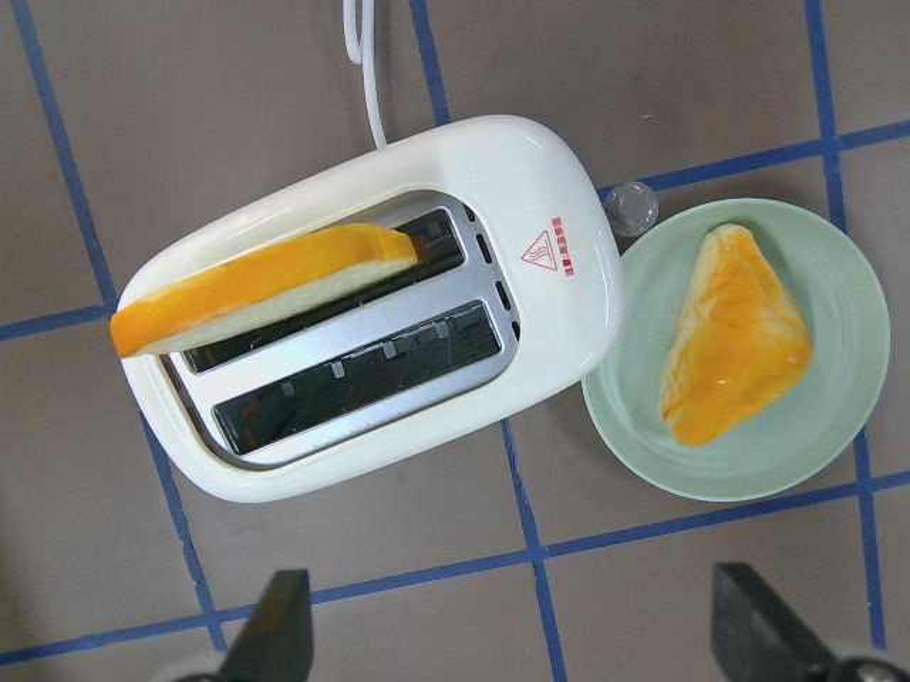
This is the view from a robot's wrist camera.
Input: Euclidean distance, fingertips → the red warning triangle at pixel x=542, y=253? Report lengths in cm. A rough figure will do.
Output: 15cm
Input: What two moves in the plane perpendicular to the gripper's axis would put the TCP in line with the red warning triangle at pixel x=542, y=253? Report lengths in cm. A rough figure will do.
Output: 2cm right, then 8cm up
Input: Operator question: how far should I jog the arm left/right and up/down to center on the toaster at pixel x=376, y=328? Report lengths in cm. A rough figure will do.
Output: 5cm left, then 5cm up
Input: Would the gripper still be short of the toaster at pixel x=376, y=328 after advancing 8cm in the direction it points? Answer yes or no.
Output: yes
